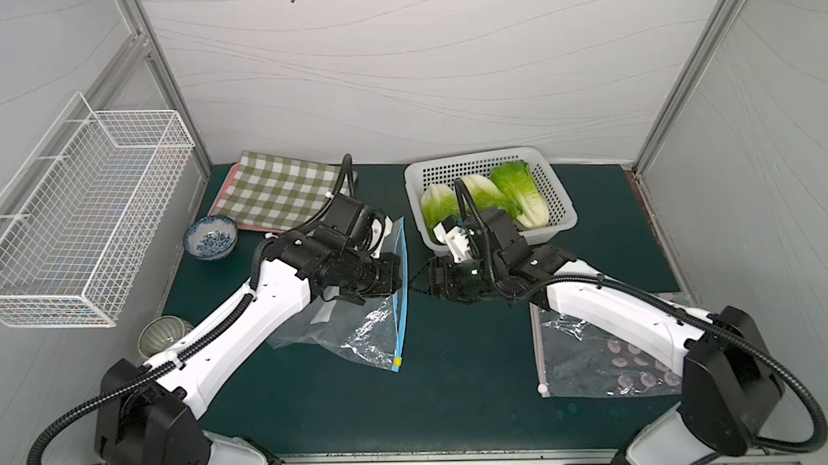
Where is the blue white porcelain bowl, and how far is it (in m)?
(211, 237), 1.071 m
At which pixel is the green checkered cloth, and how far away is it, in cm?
(268, 192), 117.6 cm
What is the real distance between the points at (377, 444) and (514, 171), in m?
0.655
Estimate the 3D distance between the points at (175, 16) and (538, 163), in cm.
86.7
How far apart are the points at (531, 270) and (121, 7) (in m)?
0.910
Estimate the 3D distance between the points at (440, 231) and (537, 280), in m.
0.234
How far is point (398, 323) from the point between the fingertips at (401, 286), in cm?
6.3
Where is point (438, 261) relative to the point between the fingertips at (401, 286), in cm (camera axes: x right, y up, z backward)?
6.1, 5.1, 5.9
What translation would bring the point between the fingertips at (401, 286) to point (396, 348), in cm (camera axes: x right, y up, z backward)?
-0.8, -9.8, 3.1
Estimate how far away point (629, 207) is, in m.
1.174
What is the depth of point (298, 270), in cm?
53.8
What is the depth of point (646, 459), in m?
0.624
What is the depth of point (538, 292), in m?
0.603
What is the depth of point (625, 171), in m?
1.251
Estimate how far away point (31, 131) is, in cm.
68.8
